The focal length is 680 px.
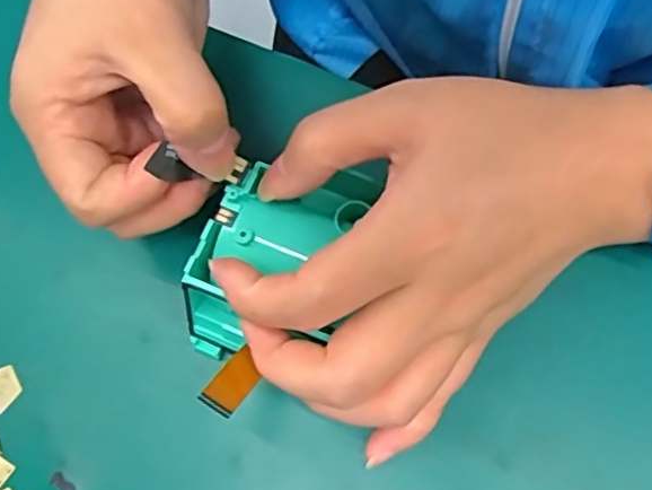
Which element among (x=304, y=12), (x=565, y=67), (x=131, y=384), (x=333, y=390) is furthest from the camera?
(x=304, y=12)

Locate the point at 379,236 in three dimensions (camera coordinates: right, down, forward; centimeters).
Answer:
(1.6, -0.2, 20.8)

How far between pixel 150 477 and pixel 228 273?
93 millimetres

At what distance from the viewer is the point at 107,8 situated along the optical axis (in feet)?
0.727

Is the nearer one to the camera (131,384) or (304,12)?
(131,384)

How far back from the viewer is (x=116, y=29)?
0.725 ft

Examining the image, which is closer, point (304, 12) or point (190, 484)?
point (190, 484)

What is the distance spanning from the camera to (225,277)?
22.4cm

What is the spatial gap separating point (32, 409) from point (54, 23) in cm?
14.8

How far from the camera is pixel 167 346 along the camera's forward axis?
10.78 inches

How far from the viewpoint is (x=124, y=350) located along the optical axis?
27.4cm

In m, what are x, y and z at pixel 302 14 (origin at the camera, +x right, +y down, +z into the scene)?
(-0.014, -0.138, 0.418)

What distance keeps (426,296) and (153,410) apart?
123mm

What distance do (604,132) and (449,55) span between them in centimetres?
8.5

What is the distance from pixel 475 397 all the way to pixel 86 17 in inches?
7.44

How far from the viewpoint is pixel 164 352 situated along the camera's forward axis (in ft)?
0.894

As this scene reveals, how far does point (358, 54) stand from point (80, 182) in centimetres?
21.0

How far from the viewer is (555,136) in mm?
223

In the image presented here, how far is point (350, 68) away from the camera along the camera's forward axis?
0.401m

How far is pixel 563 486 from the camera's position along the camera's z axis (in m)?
0.243

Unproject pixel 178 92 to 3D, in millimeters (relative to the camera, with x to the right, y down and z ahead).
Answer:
(-46, -48, 217)

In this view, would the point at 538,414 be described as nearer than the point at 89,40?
No

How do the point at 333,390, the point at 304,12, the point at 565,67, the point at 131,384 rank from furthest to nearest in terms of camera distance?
the point at 304,12
the point at 131,384
the point at 565,67
the point at 333,390
